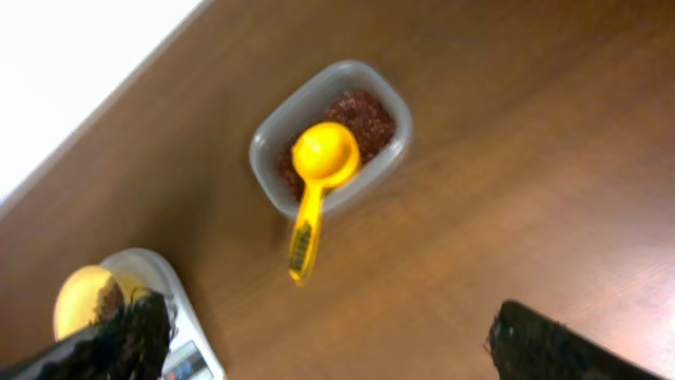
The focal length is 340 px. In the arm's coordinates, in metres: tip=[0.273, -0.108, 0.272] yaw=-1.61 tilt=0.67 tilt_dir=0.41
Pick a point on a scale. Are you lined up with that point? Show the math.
Scale: at (191, 362)
Spot straight below the gripper: (425, 265)
Offset right in the picture ≈ -0.281 m
Offset up in the picture ≈ -0.122 m
Picture right, in the arm's axes = (cos(yaw), sin(yaw)) = (cos(-1.61), sin(-1.61)) = (-0.039, -0.999)
Picture up, in the arm's axes = (-sin(yaw), cos(yaw)) = (0.999, -0.039)
Move = offset right × picture right + offset up × picture up = -0.281 × (-0.039, -0.999) + (-0.122) × (0.999, -0.039) = (-0.111, 0.285) m
New position = tip + move = (0.273, -0.108) + (-0.111, 0.285) = (0.162, 0.177) m
Distance to move = √((-0.111)² + 0.285²) = 0.306 m
Lined up (within 0.02 m)? 0.306 ≥ 0.02, so no
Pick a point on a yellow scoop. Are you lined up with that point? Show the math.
Yellow scoop: at (327, 157)
Spot straight below the gripper: (425, 265)
Offset right in the picture ≈ -0.087 m
Offset up in the picture ≈ 0.109 m
Picture right, in the arm's axes = (cos(yaw), sin(yaw)) = (cos(-1.61), sin(-1.61)) = (-0.039, -0.999)
Picture up, in the arm's axes = (-sin(yaw), cos(yaw)) = (0.999, -0.039)
Move = offset right × picture right + offset up × picture up = -0.087 × (-0.039, -0.999) + 0.109 × (0.999, -0.039) = (0.112, 0.083) m
New position = tip + move = (0.273, -0.108) + (0.112, 0.083) = (0.385, -0.025) m
Distance to move = √(0.112² + 0.083²) = 0.139 m
Lined up (within 0.02 m)? 0.139 ≥ 0.02, so no
